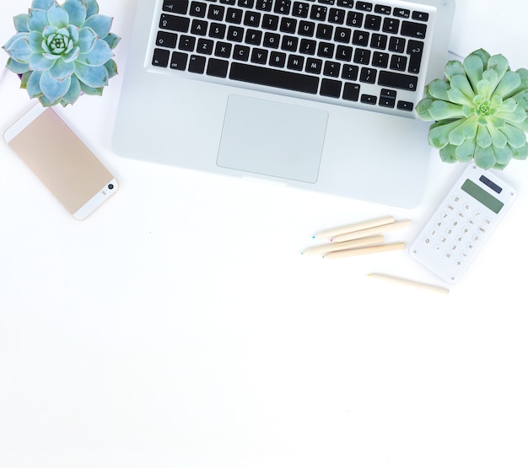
Operator: Give the depth of the point at x=397, y=35 relative to the camera. Report lengths in centimeters.
Robot: 88.5 centimeters
Operator: At what distance from the camera does the calculator display screen @ x=482, y=196 appear, in centimeters?
Robot: 91.1 centimeters
Operator: How far does the white calculator lie from the point of view of this shot, in centimeters?
Robot: 91.3 centimeters
Operator: What's the distance from my viewpoint to the shift key @ x=397, y=80, in centimeters?
Robot: 88.2 centimeters
Operator: Guess how far the point at x=312, y=264 is from the lens. Report lengths in centimeters.
Robot: 92.1 centimeters
Operator: depth of the point at x=305, y=385
Report lengths in centimeters.
Robot: 91.3 centimeters
Operator: Checking: how far is the black keyboard key @ x=274, y=78 from my camera right now, in centimeters?
Robot: 89.1 centimeters
